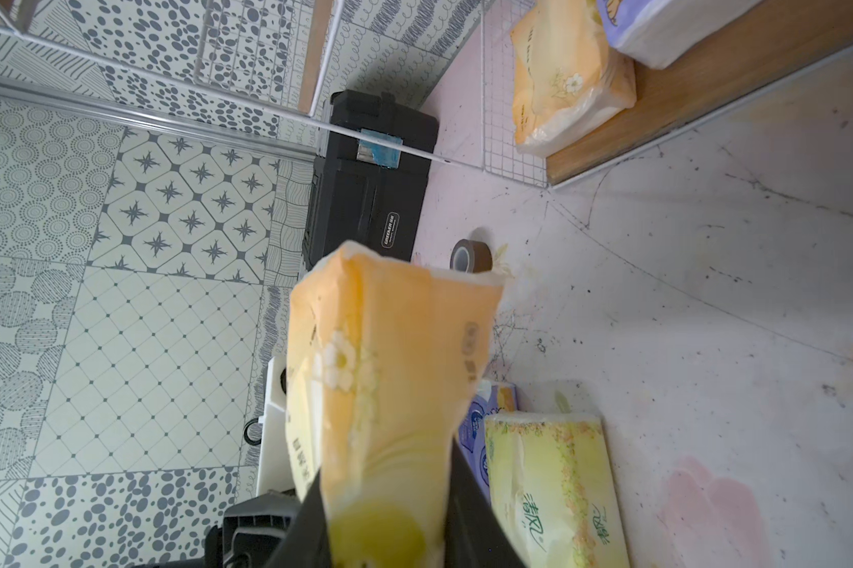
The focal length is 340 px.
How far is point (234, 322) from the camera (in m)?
0.761
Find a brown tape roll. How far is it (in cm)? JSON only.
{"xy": [470, 254], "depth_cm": 41.7}
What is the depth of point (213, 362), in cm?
72.7
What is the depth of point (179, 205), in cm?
77.7
